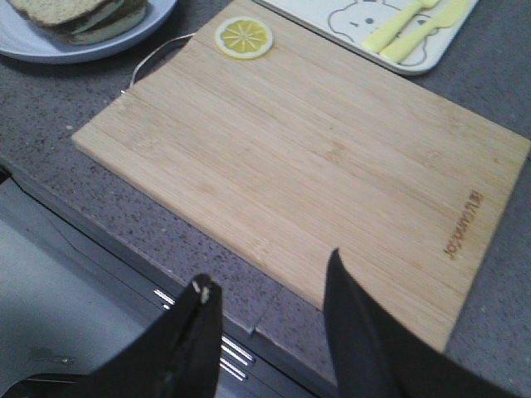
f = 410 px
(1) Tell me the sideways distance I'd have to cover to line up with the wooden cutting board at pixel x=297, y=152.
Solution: Maybe 0.025 m right.
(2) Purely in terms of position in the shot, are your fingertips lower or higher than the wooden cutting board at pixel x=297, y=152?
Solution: In the shot, the fingertips appear lower than the wooden cutting board at pixel x=297, y=152.
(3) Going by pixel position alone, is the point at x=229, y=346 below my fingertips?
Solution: Yes.
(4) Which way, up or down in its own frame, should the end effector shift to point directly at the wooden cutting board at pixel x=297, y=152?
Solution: Shift down.
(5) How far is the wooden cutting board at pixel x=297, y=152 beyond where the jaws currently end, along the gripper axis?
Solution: It's 0.241 m.
